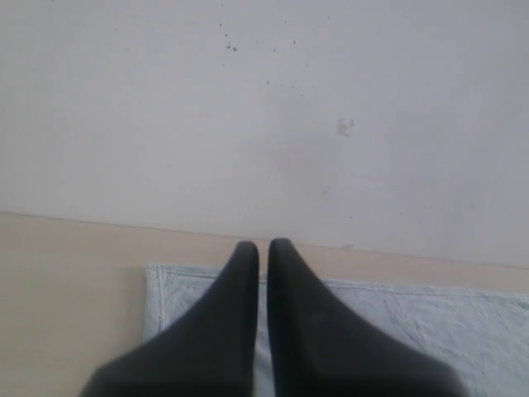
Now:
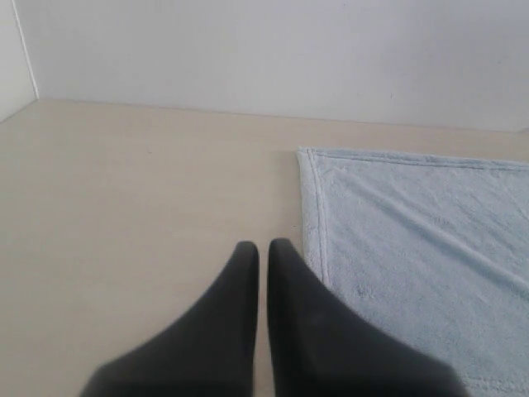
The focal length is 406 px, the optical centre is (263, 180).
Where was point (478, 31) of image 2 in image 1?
[306, 169]
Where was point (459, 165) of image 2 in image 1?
hidden
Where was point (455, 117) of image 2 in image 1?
[292, 236]
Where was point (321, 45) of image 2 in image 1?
[177, 167]
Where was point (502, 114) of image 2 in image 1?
[328, 235]
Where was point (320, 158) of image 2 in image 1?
[168, 276]
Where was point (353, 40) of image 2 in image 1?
[206, 166]
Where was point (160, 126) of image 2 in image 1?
out of view
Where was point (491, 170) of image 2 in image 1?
hidden
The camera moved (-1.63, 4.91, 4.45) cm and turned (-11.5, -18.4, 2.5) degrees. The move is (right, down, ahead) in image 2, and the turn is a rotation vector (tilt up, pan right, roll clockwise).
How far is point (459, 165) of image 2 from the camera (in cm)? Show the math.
Match in image 1: hidden, so can't triangulate
Estimated depth: about 56.2 cm
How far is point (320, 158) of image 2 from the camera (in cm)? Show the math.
Match in image 1: (168, 276)
Lens distortion: small
Corrected for the turn = (168, 276) rotated by (11.5, 18.4, -2.5) degrees = (304, 192)
Disparity in y = 192 - 158 = 34 px
Pixels from centre = 192 - 180 = 12 px
Depth = (focal length * move down - pixels from centre * move ahead) / disparity = (406 * 4.91 - 12 * 4.45) / 34 = (1993.46 - 53.4) / 34 = 1940.06 / 34 = 57.1 cm
